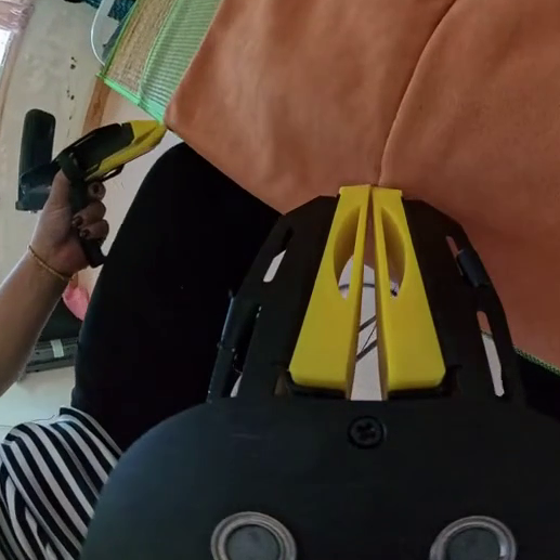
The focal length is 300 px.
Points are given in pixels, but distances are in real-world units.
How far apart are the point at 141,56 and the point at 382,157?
59.0cm

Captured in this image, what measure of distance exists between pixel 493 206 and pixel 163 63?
0.529 metres

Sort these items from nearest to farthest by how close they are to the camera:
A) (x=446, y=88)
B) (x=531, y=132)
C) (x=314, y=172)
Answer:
1. (x=531, y=132)
2. (x=446, y=88)
3. (x=314, y=172)

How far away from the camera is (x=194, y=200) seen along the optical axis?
34.4cm

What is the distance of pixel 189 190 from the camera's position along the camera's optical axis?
0.345 meters

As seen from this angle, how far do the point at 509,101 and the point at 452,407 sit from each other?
0.146 m

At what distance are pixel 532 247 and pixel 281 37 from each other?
0.782ft

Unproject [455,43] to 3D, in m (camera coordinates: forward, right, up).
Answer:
(0.109, 0.090, 0.125)

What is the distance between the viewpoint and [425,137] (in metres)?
0.135

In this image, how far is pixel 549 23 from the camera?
0.235 ft

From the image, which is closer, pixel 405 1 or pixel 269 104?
pixel 405 1

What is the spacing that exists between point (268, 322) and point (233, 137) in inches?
8.34

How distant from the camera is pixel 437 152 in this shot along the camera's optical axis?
13.4cm

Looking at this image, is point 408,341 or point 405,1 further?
point 405,1

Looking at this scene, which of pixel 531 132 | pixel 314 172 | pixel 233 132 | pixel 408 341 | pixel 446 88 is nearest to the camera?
pixel 408 341

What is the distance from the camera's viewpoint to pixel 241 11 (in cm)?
22.8

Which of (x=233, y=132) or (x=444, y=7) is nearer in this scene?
(x=444, y=7)

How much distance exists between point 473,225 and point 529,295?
5.0 cm

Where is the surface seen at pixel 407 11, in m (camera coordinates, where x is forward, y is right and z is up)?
(0.125, 0.071, 0.164)

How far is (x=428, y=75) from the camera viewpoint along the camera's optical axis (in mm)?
123

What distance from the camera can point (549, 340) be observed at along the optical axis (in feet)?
0.411

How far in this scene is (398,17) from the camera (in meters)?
0.130

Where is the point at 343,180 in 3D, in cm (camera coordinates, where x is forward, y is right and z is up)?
(17.9, 3.9, 6.2)
